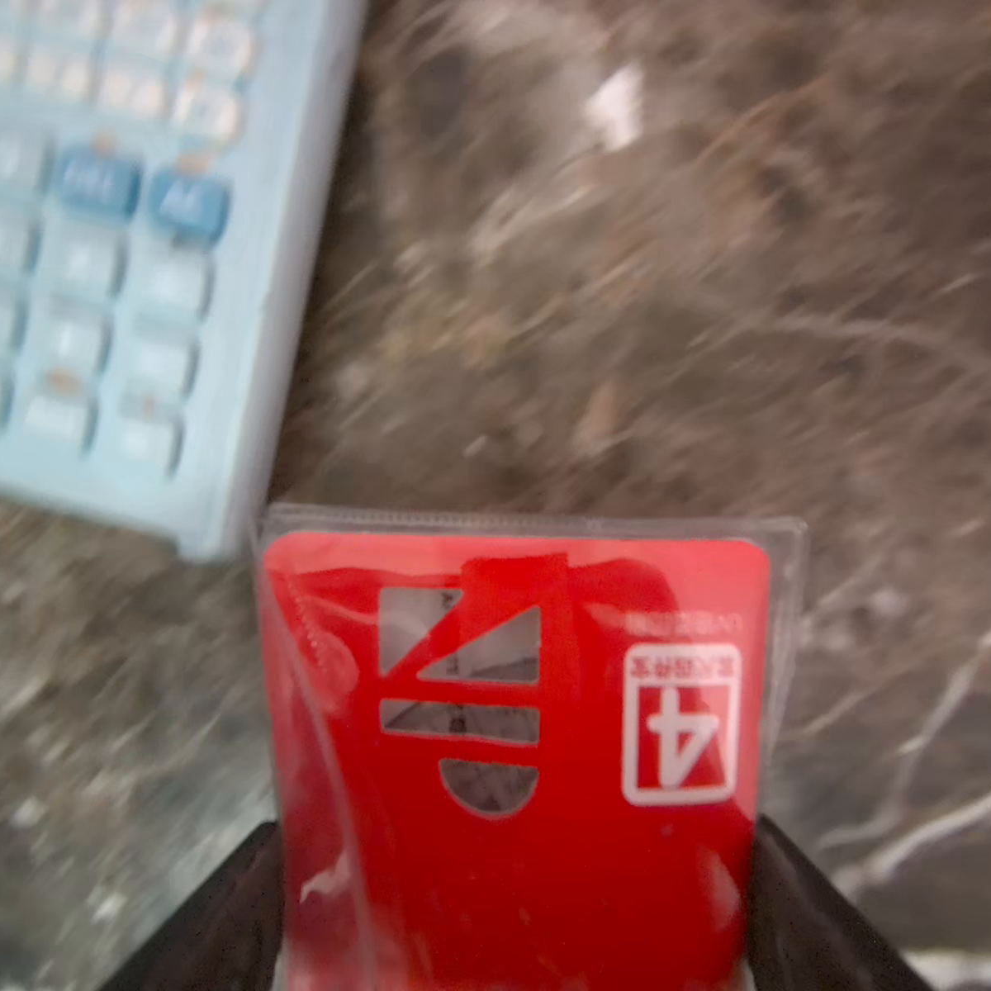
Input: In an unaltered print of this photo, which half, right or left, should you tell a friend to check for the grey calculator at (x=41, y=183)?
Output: Left
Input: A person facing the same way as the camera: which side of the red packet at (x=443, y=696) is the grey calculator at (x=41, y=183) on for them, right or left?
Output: Left
